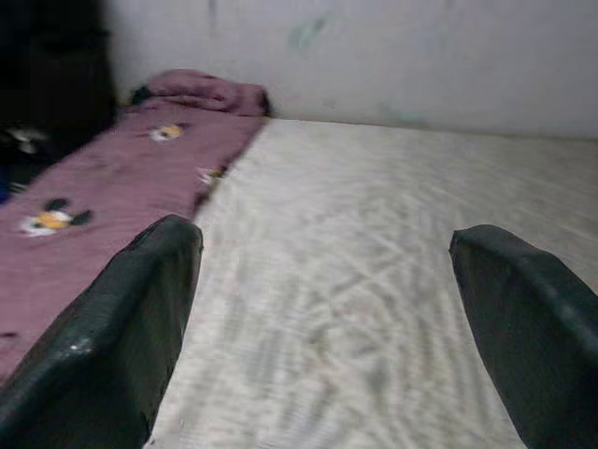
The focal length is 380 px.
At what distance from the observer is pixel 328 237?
770 millimetres

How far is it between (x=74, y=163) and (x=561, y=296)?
1120 millimetres

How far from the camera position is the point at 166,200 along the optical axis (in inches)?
33.02

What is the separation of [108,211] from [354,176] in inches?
23.16

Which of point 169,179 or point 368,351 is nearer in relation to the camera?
point 368,351

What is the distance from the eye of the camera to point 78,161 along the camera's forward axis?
0.988 meters

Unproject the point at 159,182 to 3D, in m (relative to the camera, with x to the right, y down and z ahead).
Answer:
(-0.331, -0.089, 0.899)

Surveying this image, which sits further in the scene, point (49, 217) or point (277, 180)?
point (277, 180)

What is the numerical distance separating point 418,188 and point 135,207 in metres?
0.660

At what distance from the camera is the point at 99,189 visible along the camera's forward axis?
0.887 m

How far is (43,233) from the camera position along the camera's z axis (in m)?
0.755

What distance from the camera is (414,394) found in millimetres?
492

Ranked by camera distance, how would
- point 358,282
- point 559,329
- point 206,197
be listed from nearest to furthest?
point 559,329, point 358,282, point 206,197

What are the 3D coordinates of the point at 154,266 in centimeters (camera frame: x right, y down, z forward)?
(-2.7, 0.8, 7.0)

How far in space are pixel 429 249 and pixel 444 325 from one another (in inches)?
7.53

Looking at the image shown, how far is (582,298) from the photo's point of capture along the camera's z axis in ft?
0.208

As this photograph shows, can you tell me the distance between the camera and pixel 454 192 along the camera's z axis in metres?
0.930

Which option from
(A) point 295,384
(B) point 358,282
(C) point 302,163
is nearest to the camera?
(A) point 295,384

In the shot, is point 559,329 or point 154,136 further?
point 154,136

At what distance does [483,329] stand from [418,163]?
1.036 m

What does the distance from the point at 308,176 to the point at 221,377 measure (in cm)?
59.3

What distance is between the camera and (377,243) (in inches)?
29.67

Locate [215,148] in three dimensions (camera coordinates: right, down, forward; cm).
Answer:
(-23.1, -20.0, 105.1)
